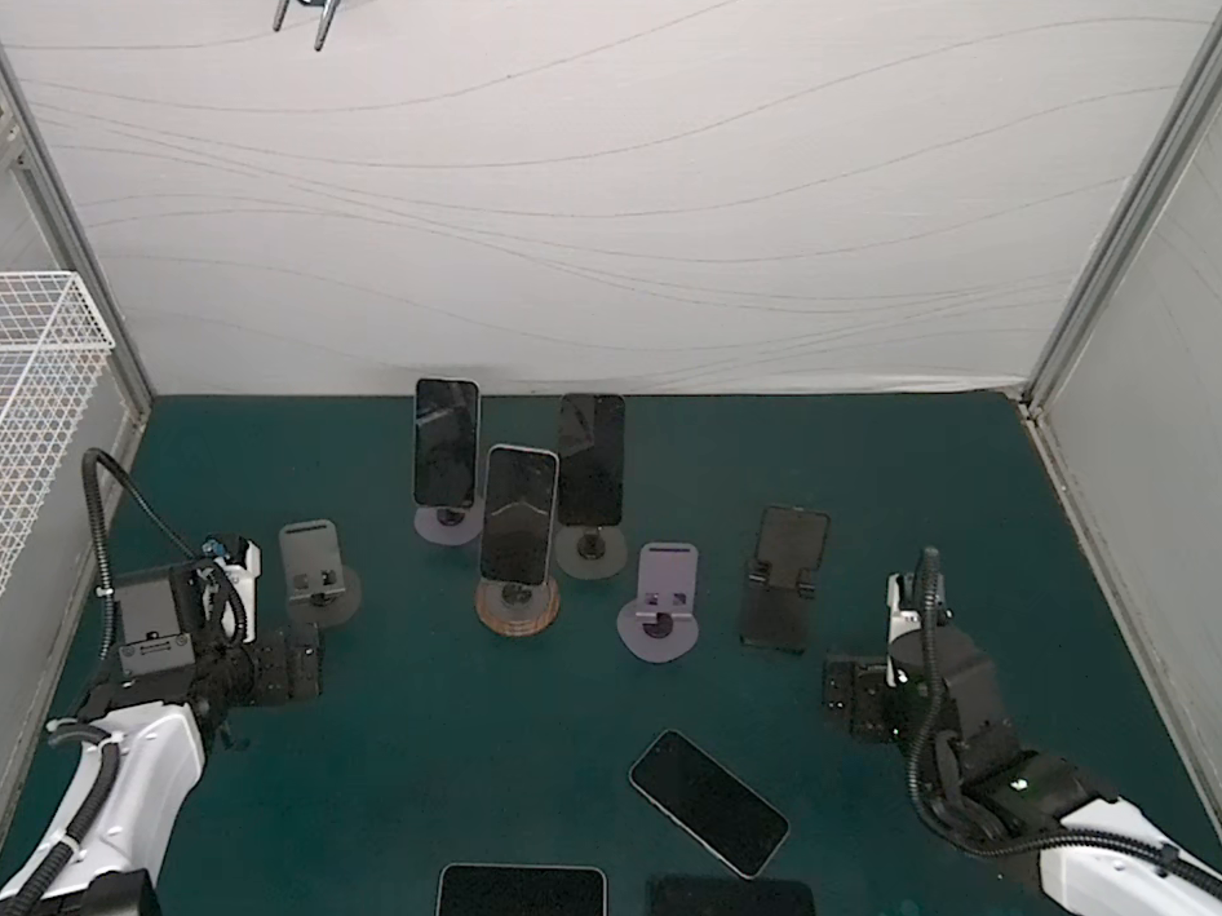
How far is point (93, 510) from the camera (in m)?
0.687
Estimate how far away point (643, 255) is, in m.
1.119
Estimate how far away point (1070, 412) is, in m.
1.253
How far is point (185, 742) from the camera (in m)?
0.603
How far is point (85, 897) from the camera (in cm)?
43.3
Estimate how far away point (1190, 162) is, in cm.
99.5
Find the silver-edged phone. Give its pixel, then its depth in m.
(733, 821), 0.894 m
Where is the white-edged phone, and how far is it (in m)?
(499, 907), 0.825 m
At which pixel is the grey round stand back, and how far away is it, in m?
(585, 553), 1.096 m
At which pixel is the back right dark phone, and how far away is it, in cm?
(592, 436), 100.8 cm
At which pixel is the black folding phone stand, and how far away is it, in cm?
(780, 584), 100.1 cm
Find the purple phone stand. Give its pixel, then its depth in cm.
(662, 624), 101.1 cm
